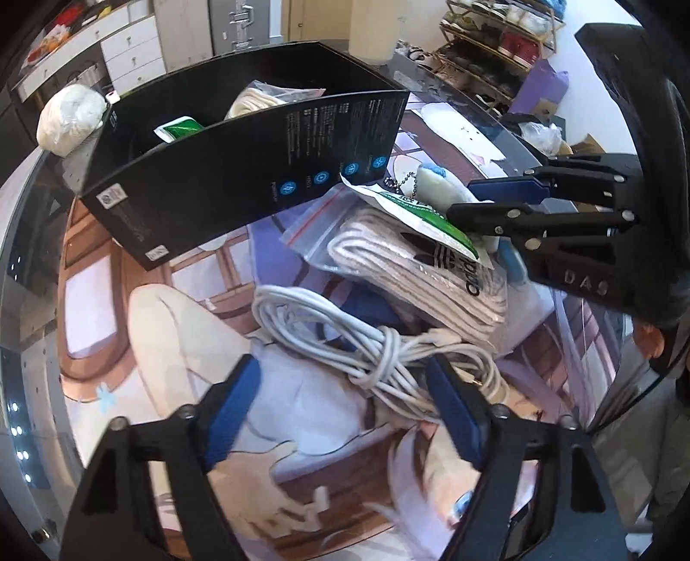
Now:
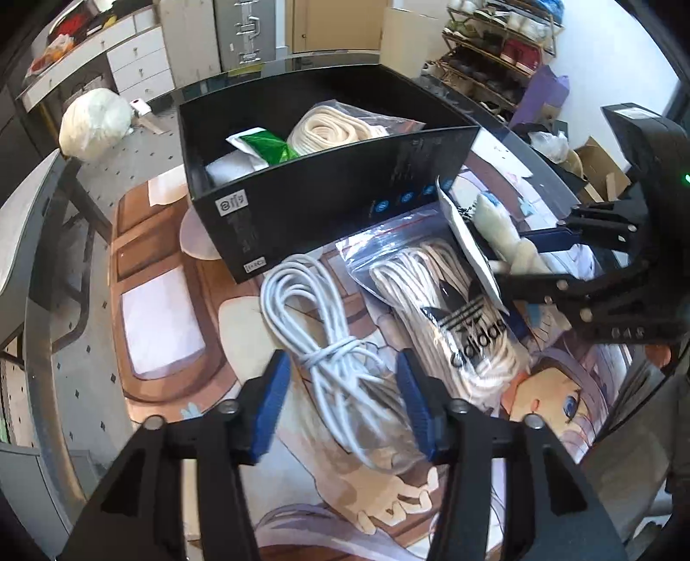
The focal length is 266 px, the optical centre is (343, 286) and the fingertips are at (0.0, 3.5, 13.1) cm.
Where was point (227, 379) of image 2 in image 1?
[129, 362]
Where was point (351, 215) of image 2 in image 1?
[254, 200]
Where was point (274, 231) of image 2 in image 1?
[166, 221]
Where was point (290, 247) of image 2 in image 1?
[196, 235]
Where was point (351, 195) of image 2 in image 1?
[244, 178]
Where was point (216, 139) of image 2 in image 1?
[149, 131]
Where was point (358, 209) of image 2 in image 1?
[261, 193]
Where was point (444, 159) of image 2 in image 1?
[360, 131]
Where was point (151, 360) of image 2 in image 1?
[80, 342]
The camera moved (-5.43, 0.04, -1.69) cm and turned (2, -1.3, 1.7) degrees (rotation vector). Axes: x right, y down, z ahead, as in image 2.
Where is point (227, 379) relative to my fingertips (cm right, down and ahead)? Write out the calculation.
In image 1: (129, 362)
Lens distortion: too large to triangulate
Depth by eye ≈ 12.7 cm
Right of the camera ≈ -6.2 cm
Down from the camera ≈ 5.0 cm
Offset = (right, down, depth) − fingertips = (-6.2, 5.0, 12.7) − (0.0, 3.5, 13.1) = (-6.2, 1.5, -0.4) cm
Between the fingers? no
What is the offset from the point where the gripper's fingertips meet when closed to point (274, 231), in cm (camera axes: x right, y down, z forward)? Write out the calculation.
In image 1: (166, 221)
Lens distortion: too large to triangulate
Depth by eye ≈ 12.9 cm
Right of the camera ≈ -3.5 cm
Down from the camera ≈ -2.8 cm
Offset = (right, down, depth) − fingertips = (-3.5, -2.8, 12.9) − (0.0, 3.5, 13.1) = (-3.5, -6.3, -0.2) cm
Between the fingers? no
